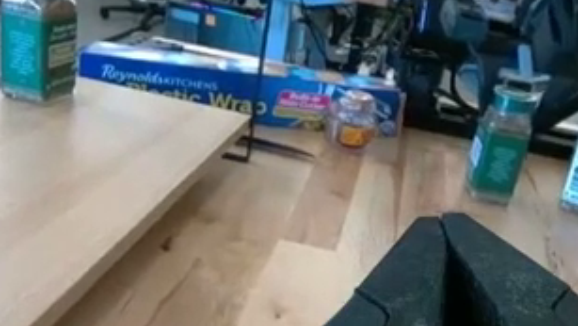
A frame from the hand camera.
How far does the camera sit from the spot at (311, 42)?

It's 237.1 centimeters away.

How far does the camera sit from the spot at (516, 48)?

It's 51.2 centimeters away.

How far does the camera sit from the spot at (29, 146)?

It's 45.5 centimeters away.

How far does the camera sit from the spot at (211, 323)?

It's 37.3 centimeters away.

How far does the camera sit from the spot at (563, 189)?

It's 58.0 centimeters away.

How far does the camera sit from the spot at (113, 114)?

It's 53.3 centimeters away.

